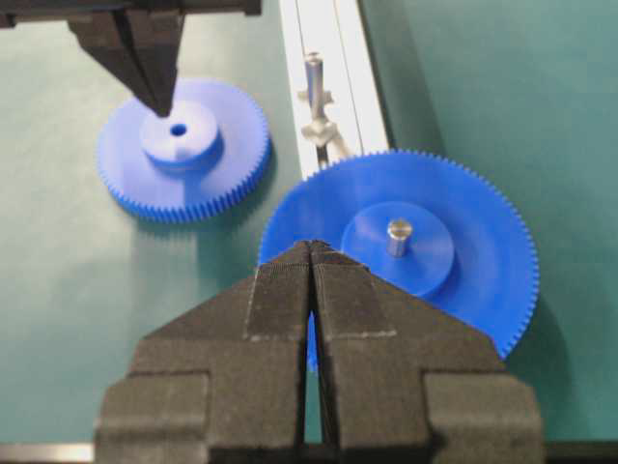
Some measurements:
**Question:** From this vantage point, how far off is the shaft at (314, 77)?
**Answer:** approx. 15.9 inches

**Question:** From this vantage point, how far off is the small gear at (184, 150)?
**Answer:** approx. 16.8 inches

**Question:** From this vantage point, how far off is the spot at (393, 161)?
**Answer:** approx. 15.2 inches

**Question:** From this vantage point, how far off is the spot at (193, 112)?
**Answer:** approx. 17.8 inches

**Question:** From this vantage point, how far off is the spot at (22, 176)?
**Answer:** approx. 18.5 inches

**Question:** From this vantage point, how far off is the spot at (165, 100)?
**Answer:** approx. 14.3 inches

